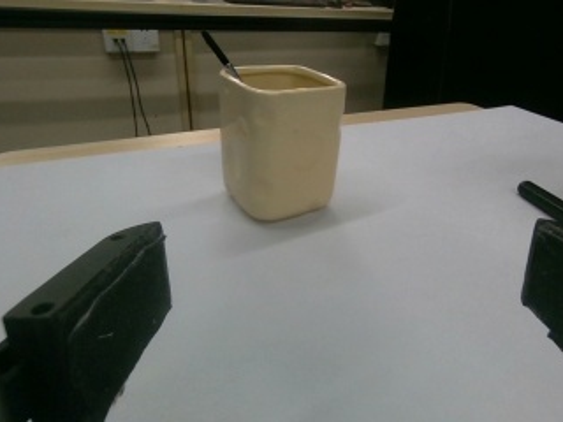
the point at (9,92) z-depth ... 1.20 meters.
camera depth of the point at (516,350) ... 0.21 meters.
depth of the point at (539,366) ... 0.20 meters.
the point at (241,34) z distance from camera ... 1.47 meters.
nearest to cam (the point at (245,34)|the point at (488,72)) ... The point at (488,72).
